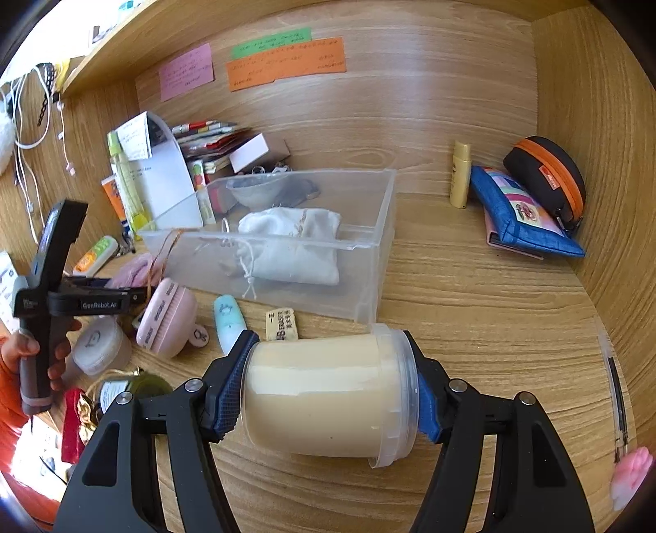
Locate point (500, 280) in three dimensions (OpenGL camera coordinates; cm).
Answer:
(18.0, -0.8, -21.3)

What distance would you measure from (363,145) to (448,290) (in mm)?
273

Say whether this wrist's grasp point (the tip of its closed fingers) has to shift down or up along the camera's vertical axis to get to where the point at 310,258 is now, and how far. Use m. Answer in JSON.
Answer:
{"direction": "up", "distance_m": 0.046}

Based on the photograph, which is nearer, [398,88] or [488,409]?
[488,409]

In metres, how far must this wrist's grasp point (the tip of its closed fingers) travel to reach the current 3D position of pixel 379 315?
0.085

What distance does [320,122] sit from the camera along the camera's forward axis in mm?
360

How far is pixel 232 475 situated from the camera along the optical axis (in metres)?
0.107

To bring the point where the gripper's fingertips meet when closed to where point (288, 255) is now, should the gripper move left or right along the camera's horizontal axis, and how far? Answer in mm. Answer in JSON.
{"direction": "left", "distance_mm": 25}

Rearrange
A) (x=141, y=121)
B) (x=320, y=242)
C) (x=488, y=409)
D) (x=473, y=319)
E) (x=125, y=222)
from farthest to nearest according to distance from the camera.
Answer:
1. (x=125, y=222)
2. (x=141, y=121)
3. (x=473, y=319)
4. (x=320, y=242)
5. (x=488, y=409)

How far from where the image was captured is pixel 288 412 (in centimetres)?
8.1

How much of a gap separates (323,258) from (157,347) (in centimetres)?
13.8

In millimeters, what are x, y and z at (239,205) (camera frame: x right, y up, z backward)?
(-132, 105, -371)

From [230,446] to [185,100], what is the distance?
558mm

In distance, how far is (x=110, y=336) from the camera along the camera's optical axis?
16.2cm

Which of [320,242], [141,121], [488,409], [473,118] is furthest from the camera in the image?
[473,118]

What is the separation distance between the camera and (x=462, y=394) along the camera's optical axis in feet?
0.216

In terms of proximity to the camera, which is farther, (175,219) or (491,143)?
(491,143)

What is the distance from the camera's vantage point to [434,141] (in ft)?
1.089

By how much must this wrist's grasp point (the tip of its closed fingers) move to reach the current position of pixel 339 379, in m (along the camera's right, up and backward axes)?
(0.004, -0.001, 0.045)

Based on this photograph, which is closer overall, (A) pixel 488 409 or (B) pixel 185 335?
(A) pixel 488 409

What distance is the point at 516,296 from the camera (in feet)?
0.629

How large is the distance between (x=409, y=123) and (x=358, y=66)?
0.121 metres

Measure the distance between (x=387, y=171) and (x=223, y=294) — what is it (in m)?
0.217

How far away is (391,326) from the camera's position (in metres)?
0.191

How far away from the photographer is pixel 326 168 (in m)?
0.405

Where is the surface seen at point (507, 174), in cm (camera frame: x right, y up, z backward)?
(27.1, 14.4, -28.0)
